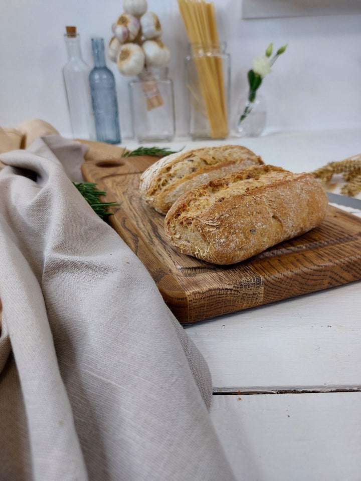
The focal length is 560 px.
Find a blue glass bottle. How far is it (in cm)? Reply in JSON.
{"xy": [103, 96], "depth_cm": 114.8}
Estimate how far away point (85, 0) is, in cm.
115.7
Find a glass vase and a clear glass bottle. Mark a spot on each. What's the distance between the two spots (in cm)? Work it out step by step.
Glass vase: pixel (208, 90), depth ≈ 113.2 cm
Clear glass bottle: pixel (77, 87), depth ≈ 118.3 cm
Gap in the image plane ≈ 27.3 cm
Depth gap = 118.3 − 113.2 = 5.1 cm
Straight-line distance = √(gap in the image plane² + depth gap²) = √(27.3² + 5.1²) = 27.8 cm
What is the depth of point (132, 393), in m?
0.536
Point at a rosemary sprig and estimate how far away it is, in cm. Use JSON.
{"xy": [150, 152], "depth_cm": 96.8}
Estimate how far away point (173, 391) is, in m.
0.535
